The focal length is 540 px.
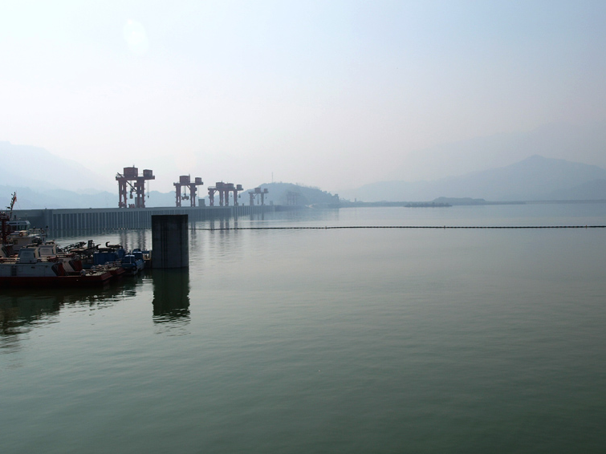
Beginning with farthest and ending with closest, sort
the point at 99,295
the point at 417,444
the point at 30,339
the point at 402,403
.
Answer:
the point at 99,295 → the point at 30,339 → the point at 402,403 → the point at 417,444

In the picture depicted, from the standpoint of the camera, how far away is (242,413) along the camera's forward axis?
69.3 ft

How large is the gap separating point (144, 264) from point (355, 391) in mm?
49817

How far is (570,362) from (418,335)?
8.35m

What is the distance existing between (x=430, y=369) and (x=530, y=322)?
13.8 metres

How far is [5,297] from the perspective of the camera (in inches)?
1920

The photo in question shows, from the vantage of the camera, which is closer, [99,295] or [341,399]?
[341,399]

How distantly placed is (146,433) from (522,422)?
13651 mm

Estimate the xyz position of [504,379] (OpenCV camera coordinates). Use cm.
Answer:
(905, 691, 2524)

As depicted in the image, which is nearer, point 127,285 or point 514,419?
point 514,419

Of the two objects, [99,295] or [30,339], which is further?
[99,295]

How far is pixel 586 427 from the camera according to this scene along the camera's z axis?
66.5ft

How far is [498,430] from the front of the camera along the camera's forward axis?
19.7 meters

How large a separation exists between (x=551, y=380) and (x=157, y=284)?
41821 millimetres

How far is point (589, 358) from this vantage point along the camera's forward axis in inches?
1137

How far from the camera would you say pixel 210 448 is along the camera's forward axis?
59.5 ft

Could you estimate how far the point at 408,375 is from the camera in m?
25.7

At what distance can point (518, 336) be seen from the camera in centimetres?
3343

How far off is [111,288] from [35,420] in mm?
36422

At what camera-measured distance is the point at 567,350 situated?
3029 cm

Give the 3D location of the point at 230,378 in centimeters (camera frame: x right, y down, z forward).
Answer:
(-342, 711, 2529)

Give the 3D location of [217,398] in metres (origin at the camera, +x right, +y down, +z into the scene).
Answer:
(-3.62, 7.24, 22.70)

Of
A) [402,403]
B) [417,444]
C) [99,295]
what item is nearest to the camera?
[417,444]
